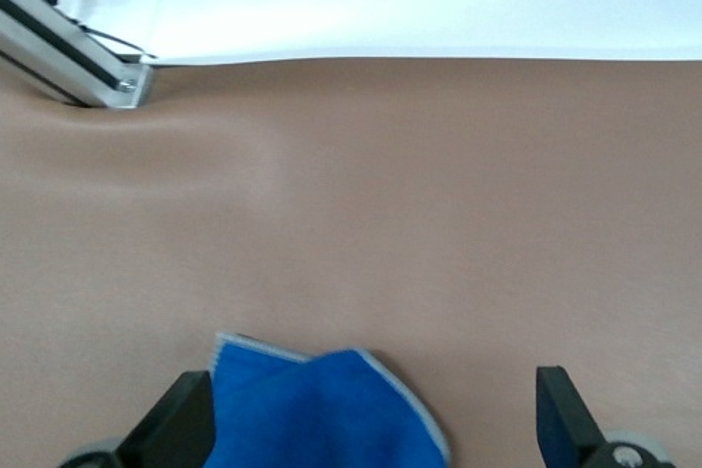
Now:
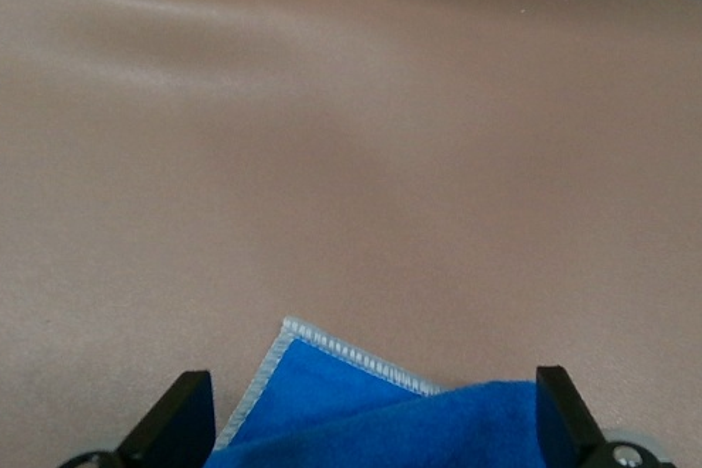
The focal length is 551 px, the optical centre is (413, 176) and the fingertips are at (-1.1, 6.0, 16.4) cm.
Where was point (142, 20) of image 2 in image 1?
[91, 138]
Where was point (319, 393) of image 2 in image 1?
[247, 372]
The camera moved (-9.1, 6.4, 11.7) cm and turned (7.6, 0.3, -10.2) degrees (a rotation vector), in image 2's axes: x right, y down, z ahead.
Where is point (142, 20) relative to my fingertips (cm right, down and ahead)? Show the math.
In image 1: (91, 138)
Lens distortion: small
With the camera's turn undone = (91, 138) rotated by (-7.6, -0.3, 10.2) degrees = (95, 154)
Parallax in y = 154 − 20 = 134 px
Pixels from centre = 154 − 176 = -22 px
Depth = (focal length × move down − pixels from centre × move ahead) / parallax = (551 × 6.4 − (-22) × 11.7) / 134 = (3526.4 − (-257.4)) / 134 = 3783.8 / 134 = 28.2 cm
Right of the camera ≈ -14.1 cm
Down from the camera ≈ -8.1 cm
From the fingertips = (right, down, depth) − fingertips = (-14.1, -8.1, 28.2) − (-1.1, 6.0, 16.4) = (-13.0, -14.1, 11.8) cm
Between the fingers? no
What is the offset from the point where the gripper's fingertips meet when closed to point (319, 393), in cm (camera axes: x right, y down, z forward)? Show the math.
In image 1: (247, 372)
Lens distortion: small
With the camera's turn undone = (247, 372) rotated by (-7.6, -0.3, 10.2) degrees = (194, 423)
Parallax in x = 194 − 319 = -125 px
Pixels from centre = 194 − 413 = -219 px
Depth = (focal length × move right − pixels from centre × move ahead) / parallax = (551 × (-9.1) − (-219) × 11.7) / (-125) = (-5014.1 − (-2562.3)) / (-125) = -2451.8 / (-125) = 19.6 cm
Right of the camera = (x − centre x) × depth / focal length = (319 − 413) × 19.6 / 551 = -3.3 cm
Down from the camera = (y − centre y) × depth / focal length = (393 − 176) × 19.6 / 551 = 7.7 cm
From the fingertips = (right, down, depth) − fingertips = (-3.3, 7.7, 19.6) − (-1.1, 6.0, 16.4) = (-2.2, 1.7, 3.2) cm
Between the fingers? no
